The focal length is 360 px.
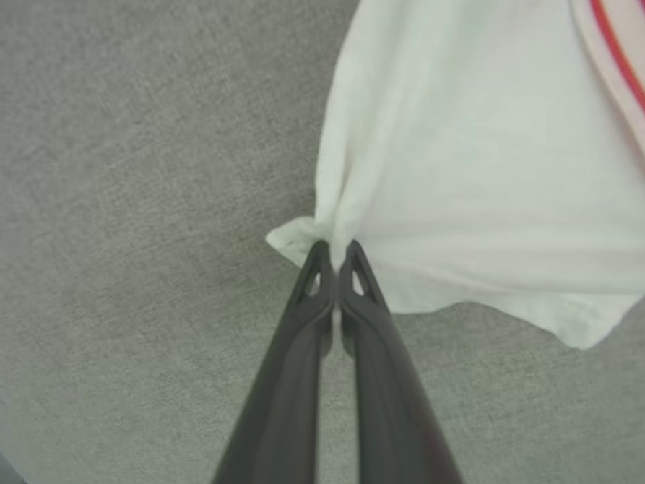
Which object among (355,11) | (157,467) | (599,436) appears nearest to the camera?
(355,11)

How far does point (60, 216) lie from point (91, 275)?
0.023 metres

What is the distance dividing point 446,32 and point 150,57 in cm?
8.2

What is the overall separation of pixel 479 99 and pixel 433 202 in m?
0.030

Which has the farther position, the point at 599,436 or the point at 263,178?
the point at 599,436

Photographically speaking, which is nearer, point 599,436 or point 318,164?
point 318,164

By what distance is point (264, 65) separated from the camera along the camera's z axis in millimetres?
96

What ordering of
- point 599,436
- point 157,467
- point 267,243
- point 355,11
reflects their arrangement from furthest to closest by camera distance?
point 157,467 → point 599,436 → point 267,243 → point 355,11

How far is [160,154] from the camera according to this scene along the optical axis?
0.108 metres

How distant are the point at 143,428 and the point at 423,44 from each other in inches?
7.12

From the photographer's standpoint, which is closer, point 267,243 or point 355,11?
point 355,11

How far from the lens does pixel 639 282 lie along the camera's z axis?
10.6cm

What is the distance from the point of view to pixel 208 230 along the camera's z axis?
115 mm

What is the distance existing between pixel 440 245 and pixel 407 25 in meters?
0.062

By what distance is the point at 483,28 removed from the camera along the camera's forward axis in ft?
0.283

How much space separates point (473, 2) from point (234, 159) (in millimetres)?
77

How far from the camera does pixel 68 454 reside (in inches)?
6.68

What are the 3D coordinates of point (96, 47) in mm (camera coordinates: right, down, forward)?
(-66, -57, 99)

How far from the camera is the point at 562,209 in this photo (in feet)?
0.327

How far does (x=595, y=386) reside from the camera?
12.7cm

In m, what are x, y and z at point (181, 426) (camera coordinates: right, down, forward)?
(-0.059, 0.078, 0.151)

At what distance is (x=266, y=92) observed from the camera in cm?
9.8

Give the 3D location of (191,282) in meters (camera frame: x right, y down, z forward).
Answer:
(-0.045, 0.014, 0.123)
